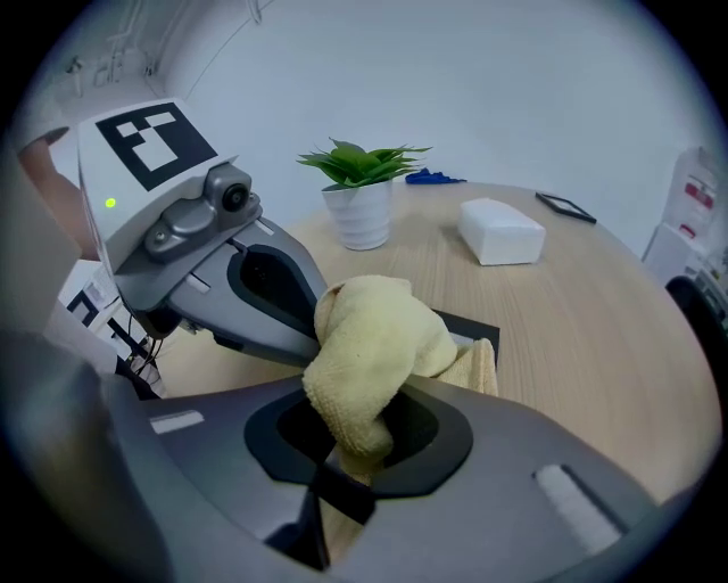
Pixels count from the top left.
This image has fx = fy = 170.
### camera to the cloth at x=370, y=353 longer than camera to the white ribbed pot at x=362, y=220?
Nope.

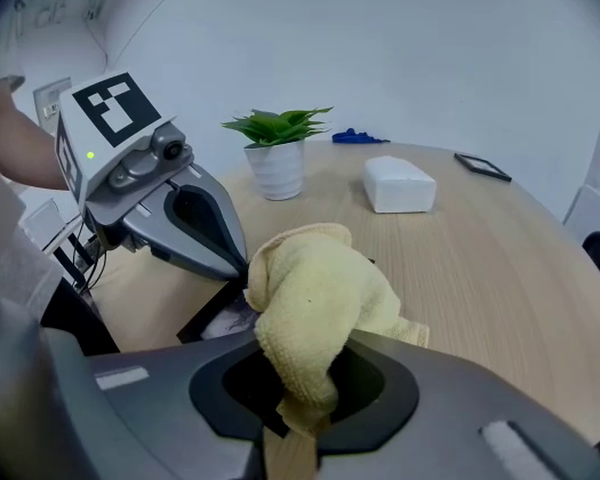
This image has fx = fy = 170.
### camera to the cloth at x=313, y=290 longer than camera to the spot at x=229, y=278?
Nope.

